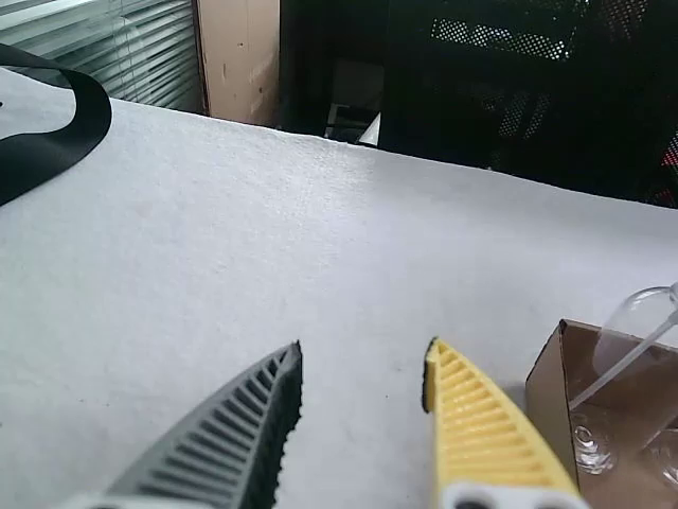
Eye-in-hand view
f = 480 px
depth from camera for the point at column 195, row 488
A rough figure will do.

Approx. 8cm.

Which is farther away in this picture, the point at column 262, row 144 or the point at column 525, row 278?

The point at column 262, row 144.

So how far away from us is the point at column 368, row 33 in this picture? A rough figure will do.

Approx. 164cm.

Which is more close to camera, the point at column 269, row 28 or the point at column 3, row 336?

The point at column 3, row 336.

How much distance lies between the point at column 32, row 171 and the point at column 525, row 278, point to point? A rough figure will do.

Approx. 38cm.

The point at column 195, row 488 from the point at column 269, row 28, distance? A rough figure will do.

Approx. 137cm.

